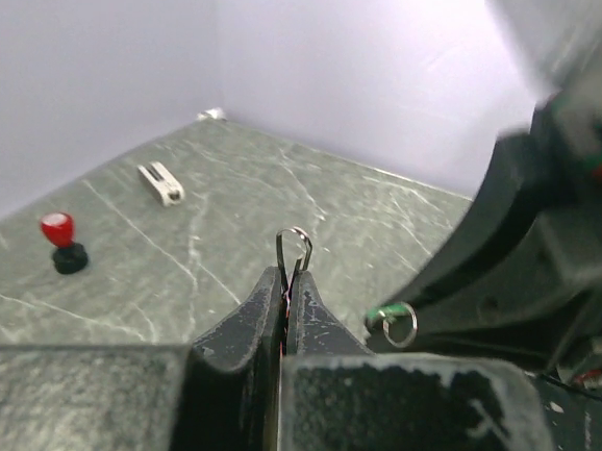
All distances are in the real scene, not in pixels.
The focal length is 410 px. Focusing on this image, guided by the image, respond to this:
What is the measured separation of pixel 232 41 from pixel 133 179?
1.228 feet

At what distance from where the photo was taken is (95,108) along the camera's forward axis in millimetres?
696

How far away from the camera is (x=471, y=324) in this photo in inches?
5.72

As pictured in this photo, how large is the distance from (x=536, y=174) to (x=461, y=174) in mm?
695

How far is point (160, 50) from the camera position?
76.6cm

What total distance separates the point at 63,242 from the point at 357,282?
37.3 cm

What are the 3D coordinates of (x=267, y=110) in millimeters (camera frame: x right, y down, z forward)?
(-75, -254, 909)

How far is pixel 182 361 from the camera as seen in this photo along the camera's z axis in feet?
0.116

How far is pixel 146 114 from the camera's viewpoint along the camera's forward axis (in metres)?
0.794

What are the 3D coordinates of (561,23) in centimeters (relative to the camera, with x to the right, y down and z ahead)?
(4.7, -3.7, 7.3)

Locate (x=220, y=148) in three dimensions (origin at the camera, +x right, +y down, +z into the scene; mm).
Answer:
(-158, -151, 807)

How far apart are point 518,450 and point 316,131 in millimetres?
868

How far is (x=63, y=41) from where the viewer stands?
0.608 metres

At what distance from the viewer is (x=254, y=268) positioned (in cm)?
55.2

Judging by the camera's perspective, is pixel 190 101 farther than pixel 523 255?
Yes

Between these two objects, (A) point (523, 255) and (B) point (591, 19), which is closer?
(B) point (591, 19)

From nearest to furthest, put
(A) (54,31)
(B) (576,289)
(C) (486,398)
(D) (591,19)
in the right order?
(C) (486,398), (D) (591,19), (B) (576,289), (A) (54,31)

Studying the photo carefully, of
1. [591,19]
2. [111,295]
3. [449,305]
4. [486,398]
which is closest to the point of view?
[486,398]

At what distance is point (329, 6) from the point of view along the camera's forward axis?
72.4cm

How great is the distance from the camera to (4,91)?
56.5 cm

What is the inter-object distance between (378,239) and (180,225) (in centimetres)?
29.8

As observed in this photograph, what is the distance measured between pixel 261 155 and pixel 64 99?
33.9 centimetres

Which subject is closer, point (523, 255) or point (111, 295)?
point (523, 255)
